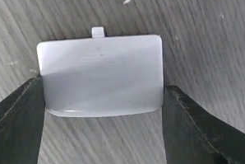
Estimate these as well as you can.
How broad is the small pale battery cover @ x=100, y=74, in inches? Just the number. 2.0
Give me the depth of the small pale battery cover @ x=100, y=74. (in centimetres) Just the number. 14.6
